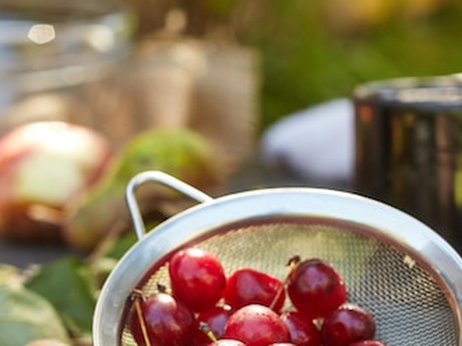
**Question:** What's the camera depth reading for the sieve rim at (303,212), in inches? Round it. Return JSON.
**Answer:** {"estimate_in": 25}

**Question:** Give me the depth of the pear at (127,163). [inches] Round it. Return JSON.
**Answer:** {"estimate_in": 34}

**Question:** What's the range from the camera to the spot at pixel (231,282), in inches? Round it. Return JSON.
**Answer:** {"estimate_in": 25}

**Question:** the spot at pixel (91,117) further from lens than the spot at pixel (141,155)
Return JSON.
**Answer:** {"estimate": true}

